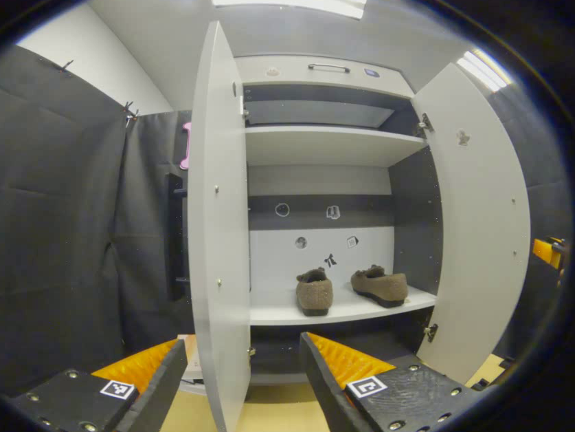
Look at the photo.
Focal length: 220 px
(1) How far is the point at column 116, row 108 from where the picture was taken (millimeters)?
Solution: 803 millimeters.
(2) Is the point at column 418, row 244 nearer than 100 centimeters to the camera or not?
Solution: Yes.
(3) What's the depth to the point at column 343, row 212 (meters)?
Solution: 0.715 meters.
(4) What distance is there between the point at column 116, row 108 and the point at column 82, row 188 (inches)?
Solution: 23.7 inches.
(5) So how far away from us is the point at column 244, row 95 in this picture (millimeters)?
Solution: 518 millimeters.
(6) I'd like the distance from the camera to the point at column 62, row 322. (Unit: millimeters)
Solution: 376 millimeters.
